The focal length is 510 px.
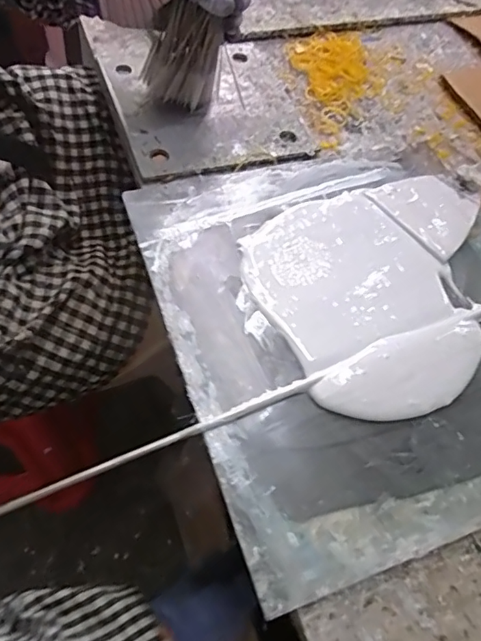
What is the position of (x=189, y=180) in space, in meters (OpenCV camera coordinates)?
(-0.049, -0.134, 0.480)

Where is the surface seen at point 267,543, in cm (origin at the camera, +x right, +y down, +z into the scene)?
(1.7, 14.3, 33.9)

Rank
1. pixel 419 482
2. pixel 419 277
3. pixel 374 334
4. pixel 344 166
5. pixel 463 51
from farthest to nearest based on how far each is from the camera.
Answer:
pixel 463 51 → pixel 344 166 → pixel 419 277 → pixel 374 334 → pixel 419 482

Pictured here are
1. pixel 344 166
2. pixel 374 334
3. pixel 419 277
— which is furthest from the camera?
pixel 344 166

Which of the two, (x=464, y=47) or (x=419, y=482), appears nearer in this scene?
(x=419, y=482)

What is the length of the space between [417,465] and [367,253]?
187 mm

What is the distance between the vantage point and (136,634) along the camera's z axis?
410 mm

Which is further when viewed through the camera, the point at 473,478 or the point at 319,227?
the point at 319,227

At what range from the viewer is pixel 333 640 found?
323 millimetres

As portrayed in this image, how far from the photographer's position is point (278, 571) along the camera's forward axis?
1.089 ft

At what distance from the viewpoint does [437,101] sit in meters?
0.610

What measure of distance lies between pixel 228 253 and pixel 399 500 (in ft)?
0.764

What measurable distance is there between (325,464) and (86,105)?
1.501 feet

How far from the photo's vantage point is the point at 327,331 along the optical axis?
0.423 m

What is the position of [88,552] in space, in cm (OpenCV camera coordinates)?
(-27.4, 41.5, 92.0)

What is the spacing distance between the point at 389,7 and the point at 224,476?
2.086ft

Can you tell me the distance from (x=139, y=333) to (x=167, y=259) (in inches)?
5.07

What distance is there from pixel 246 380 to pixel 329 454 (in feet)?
0.260

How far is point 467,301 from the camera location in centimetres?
46.4

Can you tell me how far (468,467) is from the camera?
392mm

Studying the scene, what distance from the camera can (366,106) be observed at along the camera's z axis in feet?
1.918

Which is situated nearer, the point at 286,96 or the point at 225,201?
the point at 225,201

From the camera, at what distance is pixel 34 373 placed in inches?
18.89
